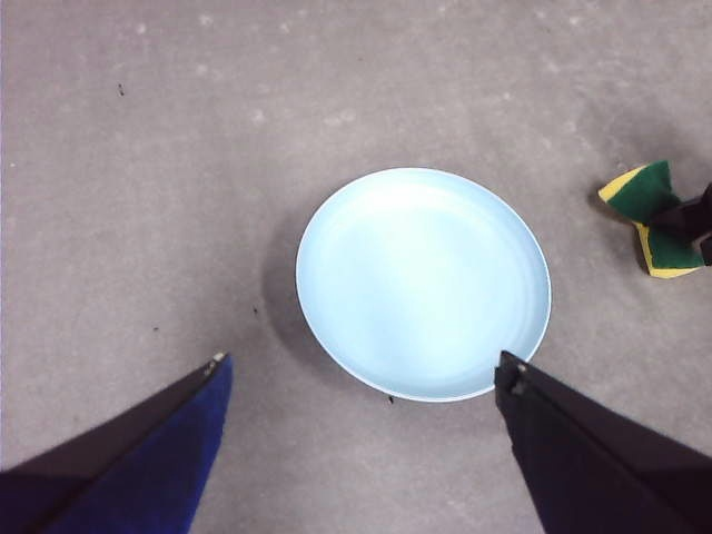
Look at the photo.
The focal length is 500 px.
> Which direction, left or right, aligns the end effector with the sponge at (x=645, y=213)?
Right.
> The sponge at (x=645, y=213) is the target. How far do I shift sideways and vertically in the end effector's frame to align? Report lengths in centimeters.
Right: 25.0 centimeters, down: 4.0 centimeters.
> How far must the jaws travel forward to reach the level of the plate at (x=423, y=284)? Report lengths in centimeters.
Approx. 27.0 centimeters.
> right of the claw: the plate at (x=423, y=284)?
Yes.
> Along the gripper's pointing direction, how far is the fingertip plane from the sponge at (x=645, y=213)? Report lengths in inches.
Approx. 12.8 inches.
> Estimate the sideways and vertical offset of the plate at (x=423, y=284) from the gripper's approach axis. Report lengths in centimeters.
Right: 4.8 centimeters, down: 8.6 centimeters.
